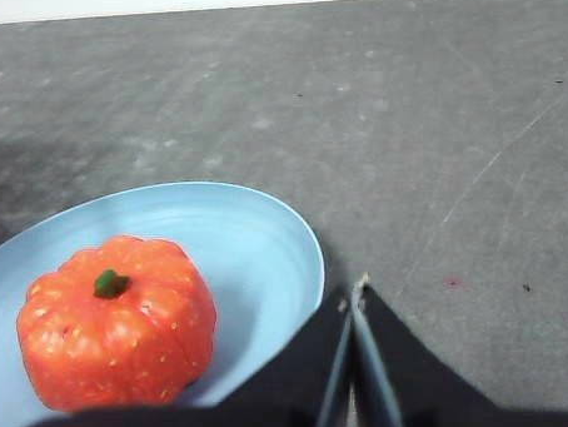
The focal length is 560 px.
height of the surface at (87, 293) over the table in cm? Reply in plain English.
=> Measured up from the table, the surface at (87, 293) is at 5.7 cm.
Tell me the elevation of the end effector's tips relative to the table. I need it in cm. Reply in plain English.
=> The fingertips are 11.8 cm off the table.
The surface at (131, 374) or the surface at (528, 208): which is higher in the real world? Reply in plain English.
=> Of the surface at (131, 374) and the surface at (528, 208), the surface at (131, 374) is higher.
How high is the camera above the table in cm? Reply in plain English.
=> The camera is 21.5 cm above the table.
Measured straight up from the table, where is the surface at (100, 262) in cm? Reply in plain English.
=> The surface at (100, 262) is 5.7 cm above the table.
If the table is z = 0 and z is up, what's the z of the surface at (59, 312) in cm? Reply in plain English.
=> Relative to the table, the height of the surface at (59, 312) is 5.8 cm.
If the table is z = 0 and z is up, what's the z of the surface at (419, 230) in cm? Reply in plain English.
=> Relative to the table, the height of the surface at (419, 230) is 0.0 cm.
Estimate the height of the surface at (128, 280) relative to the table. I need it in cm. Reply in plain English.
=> The surface at (128, 280) is 5.7 cm above the table.
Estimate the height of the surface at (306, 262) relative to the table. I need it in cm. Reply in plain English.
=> Measured up from the table, the surface at (306, 262) is at 1.5 cm.
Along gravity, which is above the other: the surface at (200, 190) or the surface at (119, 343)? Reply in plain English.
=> The one that's higher is the surface at (119, 343).
